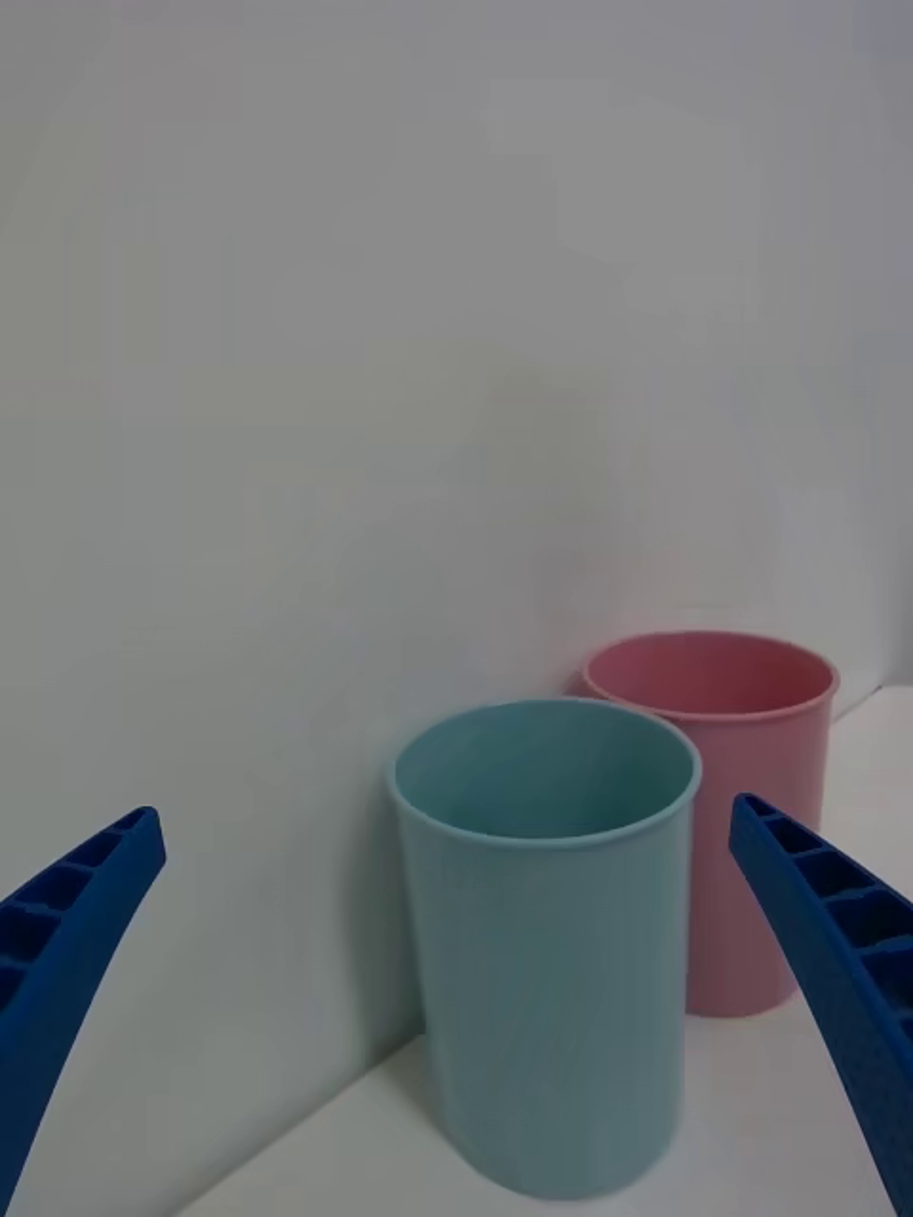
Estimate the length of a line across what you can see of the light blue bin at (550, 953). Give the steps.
True size ≈ 14.3 cm
Edges: (418, 970), (687, 930)
Apparent size = sqrt((687 - 418)^2 + (970 - 930)^2) = 272 px
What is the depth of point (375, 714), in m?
0.439
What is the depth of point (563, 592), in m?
0.528
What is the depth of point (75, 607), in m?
0.326
